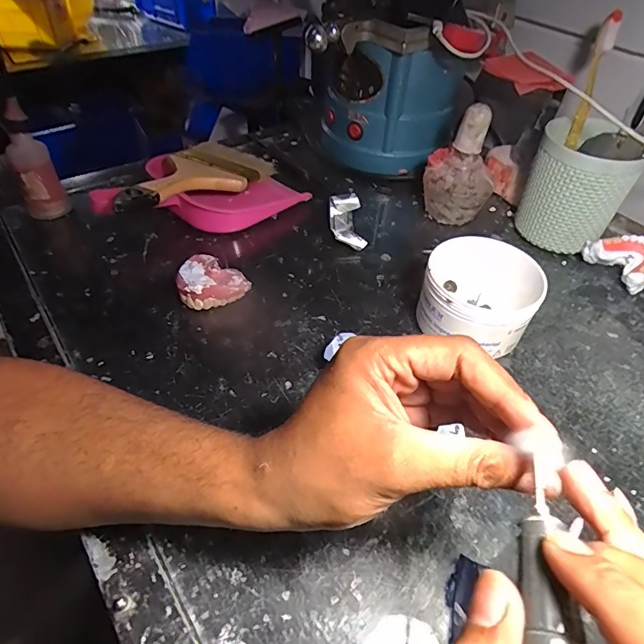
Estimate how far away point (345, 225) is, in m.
0.474
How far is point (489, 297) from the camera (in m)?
0.350
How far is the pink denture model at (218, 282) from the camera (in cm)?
41.5
